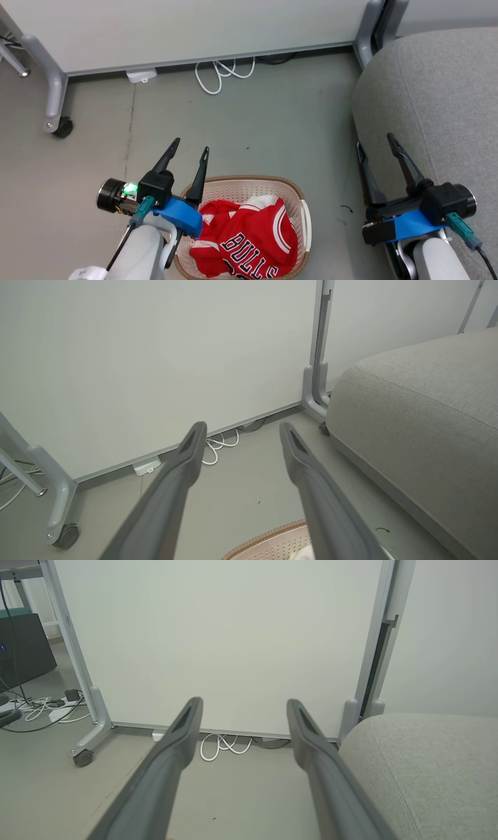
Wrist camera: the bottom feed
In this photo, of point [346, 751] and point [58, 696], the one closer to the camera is point [346, 751].
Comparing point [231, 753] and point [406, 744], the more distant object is point [231, 753].
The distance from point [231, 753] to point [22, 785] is 73 centimeters.
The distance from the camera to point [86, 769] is 77 centimeters.
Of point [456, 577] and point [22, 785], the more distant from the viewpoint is point [22, 785].
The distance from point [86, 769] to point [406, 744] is 97 centimeters.
